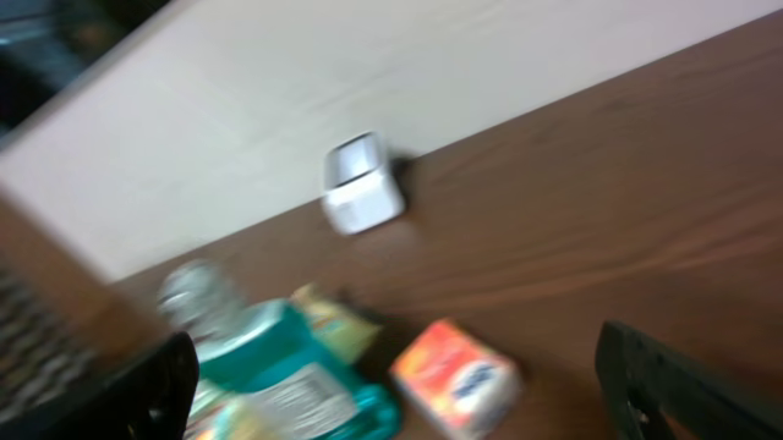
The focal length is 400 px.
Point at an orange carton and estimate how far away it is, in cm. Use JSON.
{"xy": [458, 378], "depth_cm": 24.7}
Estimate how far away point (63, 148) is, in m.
0.755
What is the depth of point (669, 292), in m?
0.249
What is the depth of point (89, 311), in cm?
86.9
